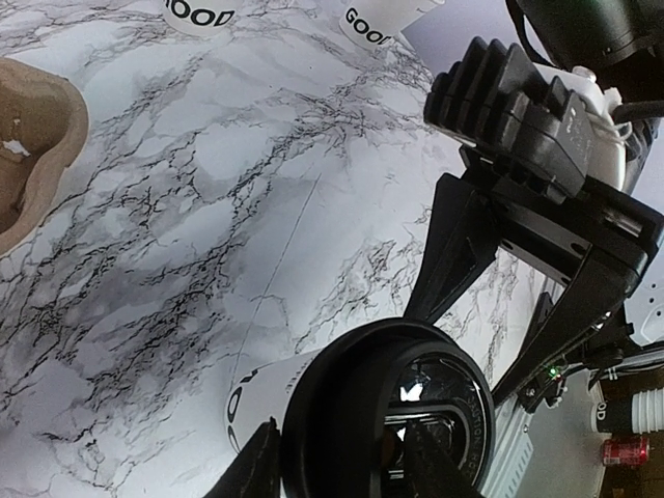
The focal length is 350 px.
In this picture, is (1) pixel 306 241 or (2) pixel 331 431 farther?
(1) pixel 306 241

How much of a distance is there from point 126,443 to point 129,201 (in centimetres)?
13.4

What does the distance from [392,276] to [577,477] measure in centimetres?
55.6

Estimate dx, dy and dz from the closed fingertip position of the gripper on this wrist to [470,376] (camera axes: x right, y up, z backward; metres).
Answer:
(0.046, 0.010, -0.022)

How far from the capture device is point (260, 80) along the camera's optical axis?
266 millimetres

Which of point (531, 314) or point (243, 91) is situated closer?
point (243, 91)

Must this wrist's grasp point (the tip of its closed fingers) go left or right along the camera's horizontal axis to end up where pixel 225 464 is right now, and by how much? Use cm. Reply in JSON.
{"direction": "left", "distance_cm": 6.4}

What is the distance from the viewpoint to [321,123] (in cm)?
29.1

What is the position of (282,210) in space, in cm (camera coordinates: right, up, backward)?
(-3.9, 3.2, -24.2)

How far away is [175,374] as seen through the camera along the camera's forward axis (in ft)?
0.55

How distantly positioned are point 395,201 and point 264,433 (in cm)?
26.4

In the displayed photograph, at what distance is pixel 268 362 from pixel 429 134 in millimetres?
328

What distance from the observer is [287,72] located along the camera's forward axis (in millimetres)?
288

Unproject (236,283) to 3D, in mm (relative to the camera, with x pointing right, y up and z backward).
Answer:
(-62, -17, -206)

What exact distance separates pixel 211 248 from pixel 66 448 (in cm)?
14.2

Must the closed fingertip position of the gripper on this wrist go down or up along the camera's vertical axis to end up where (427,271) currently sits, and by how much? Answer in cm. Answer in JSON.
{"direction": "up", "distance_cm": 4.6}

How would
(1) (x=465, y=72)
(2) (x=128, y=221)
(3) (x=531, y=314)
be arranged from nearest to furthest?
(1) (x=465, y=72)
(2) (x=128, y=221)
(3) (x=531, y=314)

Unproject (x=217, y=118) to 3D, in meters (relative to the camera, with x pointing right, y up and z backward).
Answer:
(-0.088, 0.099, -0.230)

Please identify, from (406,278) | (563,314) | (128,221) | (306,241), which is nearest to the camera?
(563,314)

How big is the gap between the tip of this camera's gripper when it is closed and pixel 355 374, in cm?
2.0

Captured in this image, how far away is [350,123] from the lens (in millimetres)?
316

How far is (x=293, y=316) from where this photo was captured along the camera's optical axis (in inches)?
8.75

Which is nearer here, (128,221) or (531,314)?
(128,221)

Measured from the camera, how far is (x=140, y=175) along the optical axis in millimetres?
186

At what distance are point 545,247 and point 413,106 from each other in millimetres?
308

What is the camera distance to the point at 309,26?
1.093 ft

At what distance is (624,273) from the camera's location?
9.4cm
